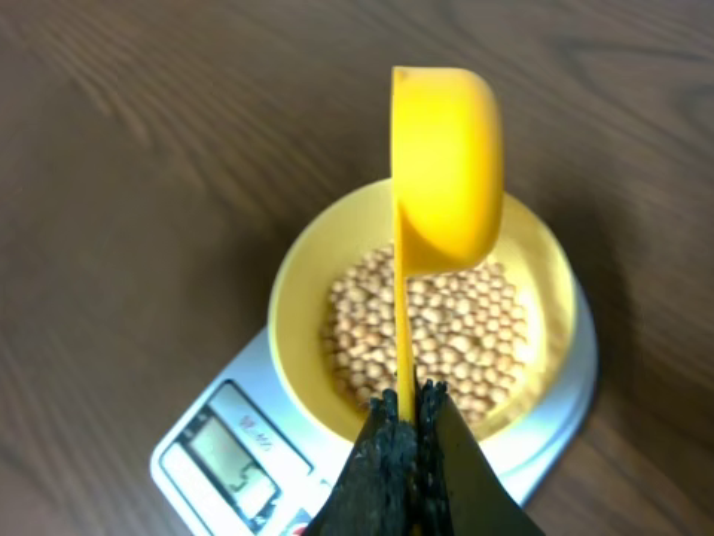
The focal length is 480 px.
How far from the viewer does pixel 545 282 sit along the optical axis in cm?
18.9

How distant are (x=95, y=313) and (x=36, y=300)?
1.94 inches

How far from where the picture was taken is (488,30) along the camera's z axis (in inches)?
14.26

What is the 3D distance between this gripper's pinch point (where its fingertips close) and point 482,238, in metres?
0.056

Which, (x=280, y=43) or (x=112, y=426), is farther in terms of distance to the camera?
(x=280, y=43)

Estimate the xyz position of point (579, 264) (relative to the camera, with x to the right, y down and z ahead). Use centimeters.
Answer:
(12.6, -0.2, 26.4)

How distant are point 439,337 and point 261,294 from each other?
132 mm

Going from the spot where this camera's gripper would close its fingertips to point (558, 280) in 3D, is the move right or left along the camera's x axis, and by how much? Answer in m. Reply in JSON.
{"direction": "right", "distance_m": 0.069}

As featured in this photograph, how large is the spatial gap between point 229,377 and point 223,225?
0.116m

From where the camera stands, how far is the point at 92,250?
1.146ft

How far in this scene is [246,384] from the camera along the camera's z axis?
254 mm

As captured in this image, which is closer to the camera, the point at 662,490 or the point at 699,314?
the point at 662,490

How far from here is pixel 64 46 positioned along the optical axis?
18.47 inches

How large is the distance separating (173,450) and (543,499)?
184 mm

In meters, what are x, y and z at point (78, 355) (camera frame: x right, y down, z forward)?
(-0.172, 0.054, 0.314)

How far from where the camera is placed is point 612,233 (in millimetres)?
267

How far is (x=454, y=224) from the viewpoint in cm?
11.9

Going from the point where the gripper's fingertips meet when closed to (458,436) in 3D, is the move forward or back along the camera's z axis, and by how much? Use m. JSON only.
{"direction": "back", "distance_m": 0.022}

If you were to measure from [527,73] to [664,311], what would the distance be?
0.629 ft

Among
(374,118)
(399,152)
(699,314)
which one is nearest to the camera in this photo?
(399,152)

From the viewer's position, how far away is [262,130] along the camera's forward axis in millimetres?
366

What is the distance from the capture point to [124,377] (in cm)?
29.9

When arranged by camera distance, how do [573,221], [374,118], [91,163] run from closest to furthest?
[573,221]
[374,118]
[91,163]

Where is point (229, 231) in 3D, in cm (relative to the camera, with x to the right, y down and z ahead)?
(-8.4, -2.4, 33.0)

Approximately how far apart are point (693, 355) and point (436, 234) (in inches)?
7.60

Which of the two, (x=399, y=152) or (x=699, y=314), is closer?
(x=399, y=152)

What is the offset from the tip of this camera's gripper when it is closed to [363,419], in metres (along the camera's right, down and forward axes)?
(-0.005, 0.027, 0.103)
